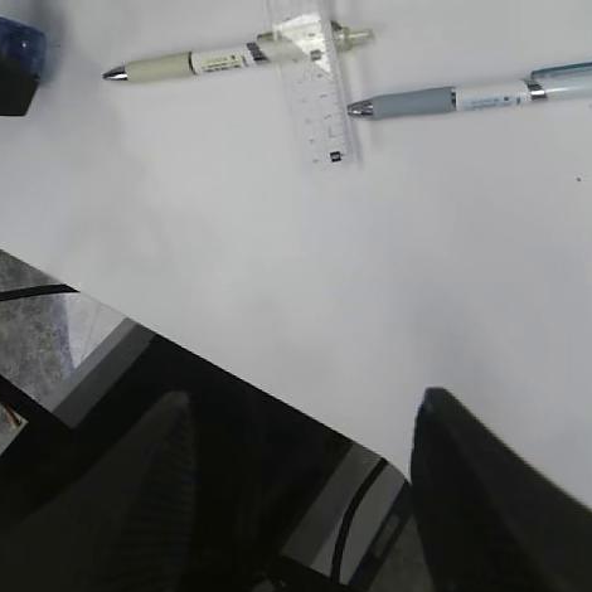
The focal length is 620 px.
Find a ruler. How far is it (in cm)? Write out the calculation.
Pixel: (300, 24)
Edges: (285, 86), (341, 76)
Size in pixels = √((341 - 285)² + (86 - 76)²) = 57 px
True size ≈ 2.9 cm
Distance = focal length × true size / size in pixels = 620 × 2.9 / 57 = 31.5 cm
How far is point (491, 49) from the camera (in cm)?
29.7
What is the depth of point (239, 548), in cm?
46.1
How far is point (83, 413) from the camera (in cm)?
65.8
